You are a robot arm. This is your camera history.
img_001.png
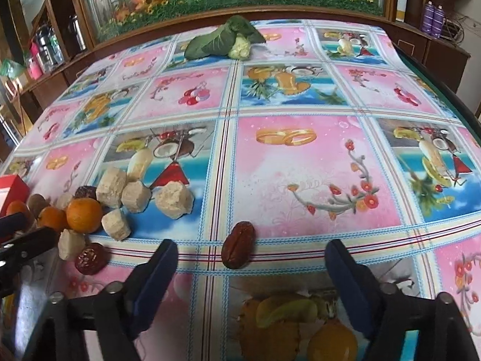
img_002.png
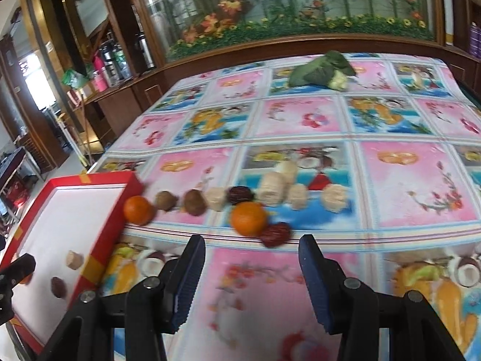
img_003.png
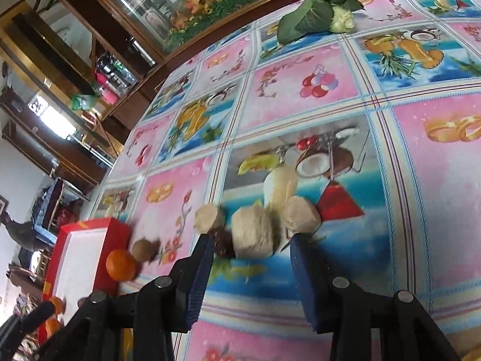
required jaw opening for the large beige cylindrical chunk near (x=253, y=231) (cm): 2.5
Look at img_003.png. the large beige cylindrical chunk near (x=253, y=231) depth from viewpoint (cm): 12.3
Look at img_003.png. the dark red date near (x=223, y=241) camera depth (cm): 14.8
